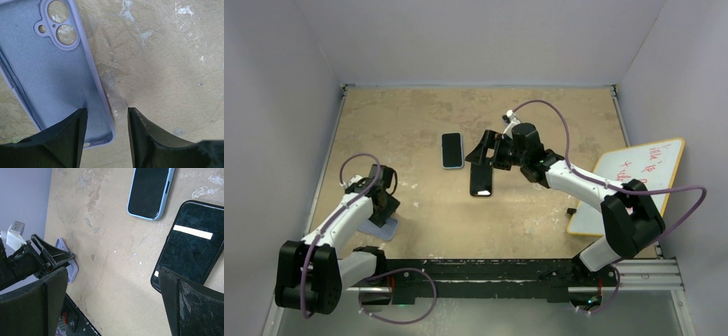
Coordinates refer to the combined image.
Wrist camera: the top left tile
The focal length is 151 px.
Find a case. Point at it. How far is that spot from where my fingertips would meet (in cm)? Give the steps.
Where the fingertips would meet: at (107, 110), depth ≈ 14.8 cm
Case: at (45, 70), depth ≈ 13.4 cm
Ahead = object depth - fingertip depth = 13.4 - 14.8 = -1.4 cm
Right of the fingertips ≈ -5.5 cm
Down from the fingertips ≈ -3.9 cm
Straight-line distance = √(ahead² + right² + down²) = √((-1.4)² + (-5.5)² + (-3.9)²) = 6.9 cm
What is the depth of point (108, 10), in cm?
11.9
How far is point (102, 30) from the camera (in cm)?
12.6
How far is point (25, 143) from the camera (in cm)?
6.5
